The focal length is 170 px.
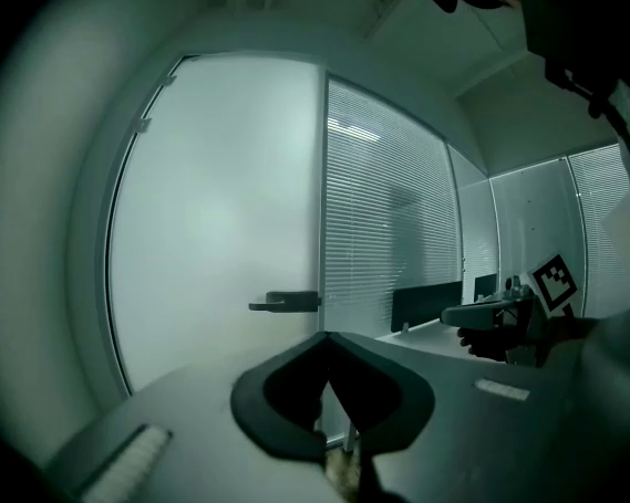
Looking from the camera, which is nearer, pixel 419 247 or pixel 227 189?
pixel 227 189

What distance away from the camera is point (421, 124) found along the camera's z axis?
104.2 centimetres

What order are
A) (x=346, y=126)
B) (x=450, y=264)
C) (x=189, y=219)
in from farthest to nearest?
(x=450, y=264)
(x=346, y=126)
(x=189, y=219)

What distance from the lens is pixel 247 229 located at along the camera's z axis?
0.627m

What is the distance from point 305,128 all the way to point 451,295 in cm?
140.4

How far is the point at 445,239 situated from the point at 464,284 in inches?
17.61

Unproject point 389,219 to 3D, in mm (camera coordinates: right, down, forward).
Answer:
(409, -180, 862)

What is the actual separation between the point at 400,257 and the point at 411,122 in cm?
113.5

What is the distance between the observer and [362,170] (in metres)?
0.826

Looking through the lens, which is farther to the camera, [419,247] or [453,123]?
[453,123]

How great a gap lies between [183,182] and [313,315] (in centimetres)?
76.7

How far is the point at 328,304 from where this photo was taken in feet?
2.357

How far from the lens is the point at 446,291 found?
0.938m

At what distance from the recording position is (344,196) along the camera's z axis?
0.780 m

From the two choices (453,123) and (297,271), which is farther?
(453,123)

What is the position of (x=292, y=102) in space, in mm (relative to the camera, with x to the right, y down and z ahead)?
(-129, -786, 705)

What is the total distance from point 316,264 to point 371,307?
1.219 ft

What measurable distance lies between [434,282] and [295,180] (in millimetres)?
1070

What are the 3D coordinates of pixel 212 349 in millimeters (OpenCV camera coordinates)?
(-410, 385, 550)

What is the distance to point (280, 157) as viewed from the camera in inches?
26.70

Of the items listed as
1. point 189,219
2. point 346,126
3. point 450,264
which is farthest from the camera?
point 450,264

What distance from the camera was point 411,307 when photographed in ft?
2.677

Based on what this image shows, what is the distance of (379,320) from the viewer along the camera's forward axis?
0.798m
